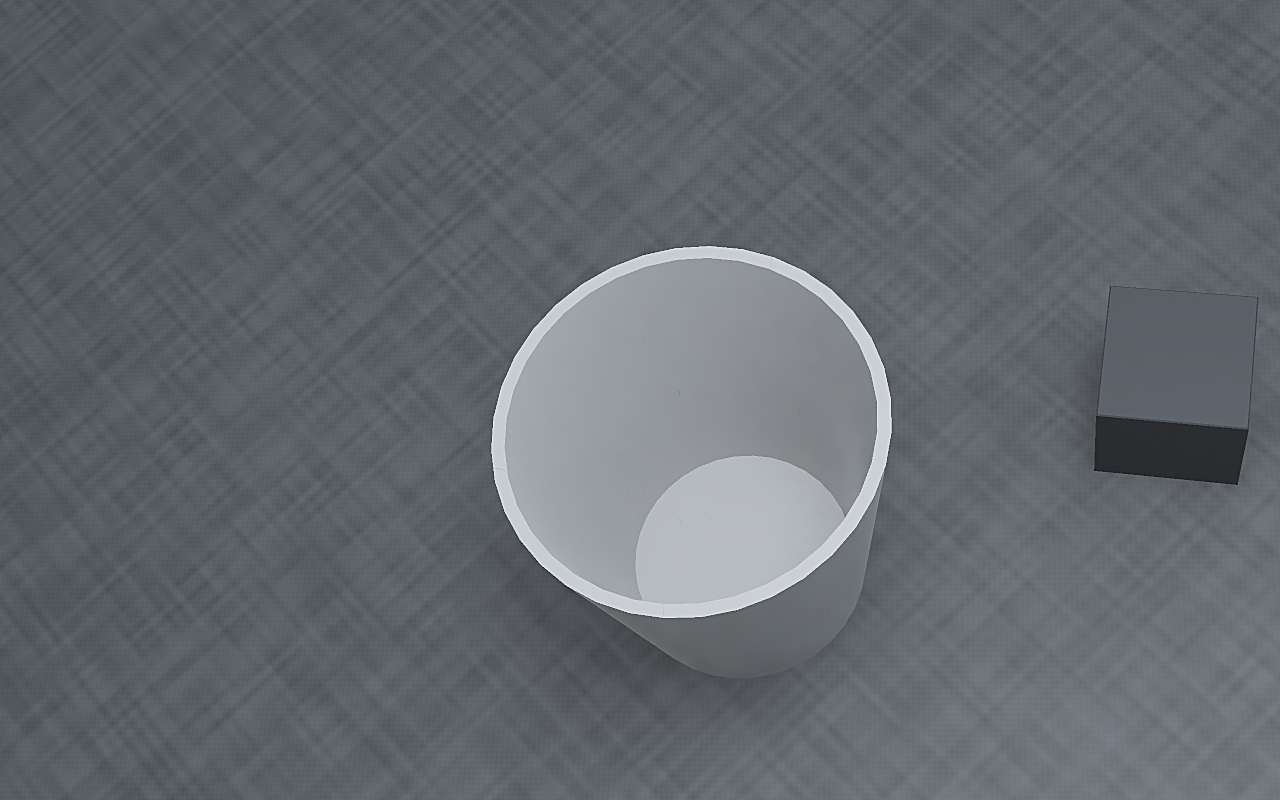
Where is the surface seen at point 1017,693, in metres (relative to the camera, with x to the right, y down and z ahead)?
(0.091, 0.071, 0.484)

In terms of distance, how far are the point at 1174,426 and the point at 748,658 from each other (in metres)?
0.113

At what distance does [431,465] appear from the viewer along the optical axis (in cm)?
54.0

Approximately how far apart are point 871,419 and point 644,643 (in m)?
0.101

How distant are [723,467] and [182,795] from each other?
16.2 cm

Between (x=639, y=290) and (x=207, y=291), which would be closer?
(x=639, y=290)

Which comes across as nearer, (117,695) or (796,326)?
(796,326)

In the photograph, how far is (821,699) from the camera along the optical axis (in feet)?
1.617

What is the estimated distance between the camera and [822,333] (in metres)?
0.452

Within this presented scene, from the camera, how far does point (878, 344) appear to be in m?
0.530

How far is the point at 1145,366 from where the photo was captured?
1.561 feet

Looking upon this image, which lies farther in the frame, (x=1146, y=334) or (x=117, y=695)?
(x=117, y=695)

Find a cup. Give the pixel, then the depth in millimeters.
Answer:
(700, 454), 516 millimeters

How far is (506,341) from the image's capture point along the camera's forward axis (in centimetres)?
55.1

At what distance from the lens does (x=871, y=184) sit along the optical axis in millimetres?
550

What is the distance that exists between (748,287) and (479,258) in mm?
129

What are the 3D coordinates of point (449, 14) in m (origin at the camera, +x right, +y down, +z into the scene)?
(-0.057, -0.115, 0.602)

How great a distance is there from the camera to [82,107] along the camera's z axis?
61.3cm
